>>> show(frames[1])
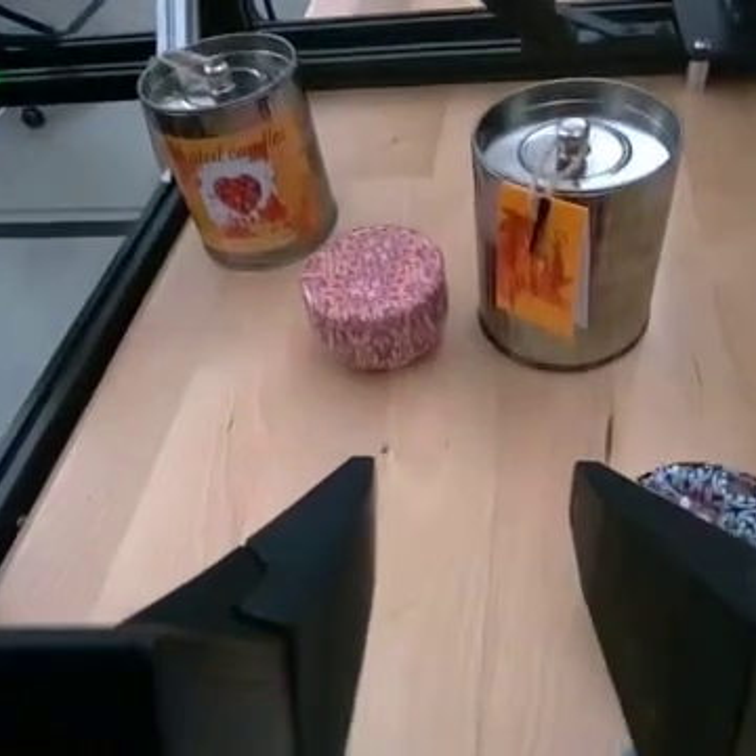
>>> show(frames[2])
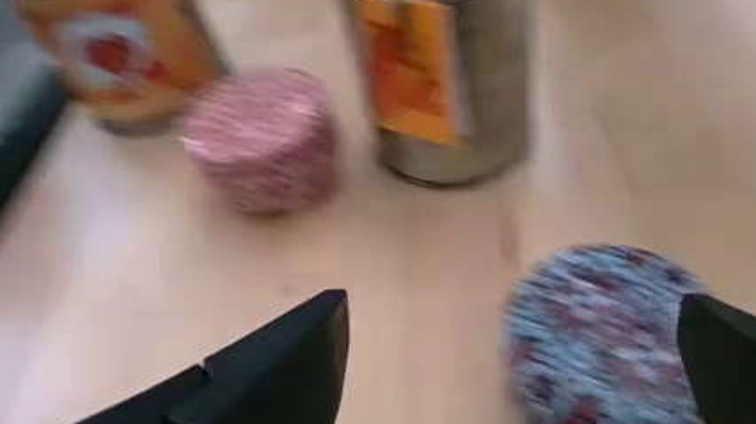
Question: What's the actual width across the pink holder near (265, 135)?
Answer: That'd be about 58 mm.

